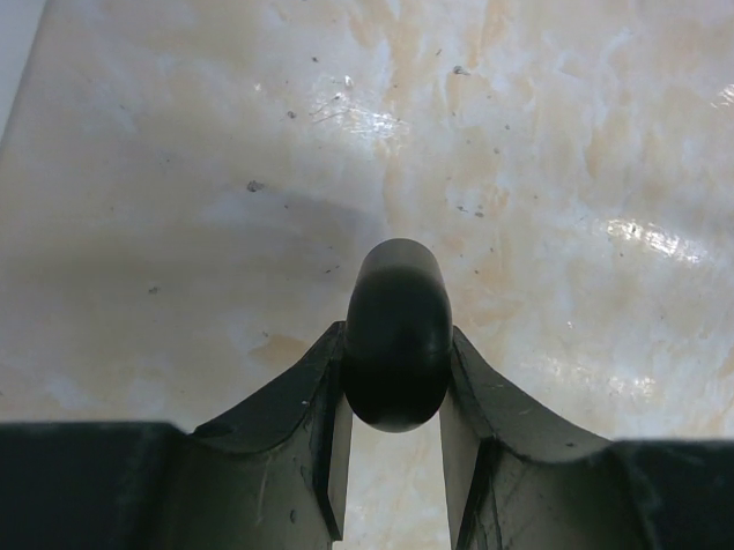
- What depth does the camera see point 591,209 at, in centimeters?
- Approximately 20.7 centimeters
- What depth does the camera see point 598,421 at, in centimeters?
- Approximately 22.7 centimeters
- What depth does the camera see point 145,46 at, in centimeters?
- Approximately 14.5 centimeters
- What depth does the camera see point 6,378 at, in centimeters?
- Approximately 14.6 centimeters
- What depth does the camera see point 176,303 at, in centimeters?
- Approximately 15.8 centimeters
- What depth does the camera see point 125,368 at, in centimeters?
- Approximately 15.6 centimeters
